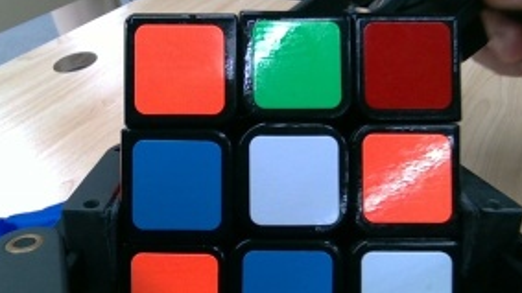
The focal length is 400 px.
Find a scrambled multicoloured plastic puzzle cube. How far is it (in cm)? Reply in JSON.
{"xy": [290, 238], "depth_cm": 7.3}
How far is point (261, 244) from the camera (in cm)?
7.3
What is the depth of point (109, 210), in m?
0.073
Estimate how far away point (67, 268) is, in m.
0.064
